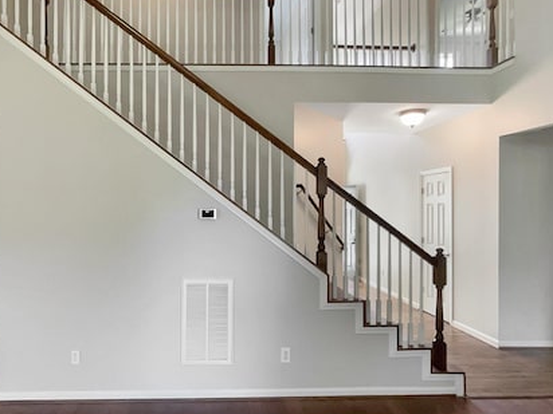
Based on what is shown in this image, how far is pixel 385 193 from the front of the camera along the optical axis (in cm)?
812

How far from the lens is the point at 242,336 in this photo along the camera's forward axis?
3619 mm

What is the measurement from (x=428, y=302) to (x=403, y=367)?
3.06 metres

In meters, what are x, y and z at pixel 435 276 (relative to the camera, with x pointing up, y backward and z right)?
(-0.58, -3.90, 1.31)

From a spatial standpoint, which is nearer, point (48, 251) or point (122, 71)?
point (48, 251)

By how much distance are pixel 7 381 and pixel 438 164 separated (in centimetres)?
583

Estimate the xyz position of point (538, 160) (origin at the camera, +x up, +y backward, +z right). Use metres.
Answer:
(0.54, -5.36, 2.90)

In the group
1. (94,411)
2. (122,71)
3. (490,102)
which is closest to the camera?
(94,411)

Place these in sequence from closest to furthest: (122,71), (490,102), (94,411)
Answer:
(94,411) < (122,71) < (490,102)

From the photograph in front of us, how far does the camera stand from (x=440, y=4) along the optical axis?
6.54 meters

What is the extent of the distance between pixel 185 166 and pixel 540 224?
13.7ft

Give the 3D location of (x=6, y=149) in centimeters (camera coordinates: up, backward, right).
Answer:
(47, -325, -219)

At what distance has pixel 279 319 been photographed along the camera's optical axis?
3.66m

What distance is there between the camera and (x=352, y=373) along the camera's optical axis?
12.4ft

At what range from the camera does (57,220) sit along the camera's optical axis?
3.32 m

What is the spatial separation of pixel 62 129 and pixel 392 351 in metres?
3.29

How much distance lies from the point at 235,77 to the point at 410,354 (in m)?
3.24

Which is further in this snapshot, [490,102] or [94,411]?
[490,102]

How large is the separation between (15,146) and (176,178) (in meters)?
1.33

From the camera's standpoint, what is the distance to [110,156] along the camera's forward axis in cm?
340

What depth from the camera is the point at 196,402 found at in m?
3.49

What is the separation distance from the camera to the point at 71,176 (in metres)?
3.34

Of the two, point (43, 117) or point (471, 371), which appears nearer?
point (43, 117)
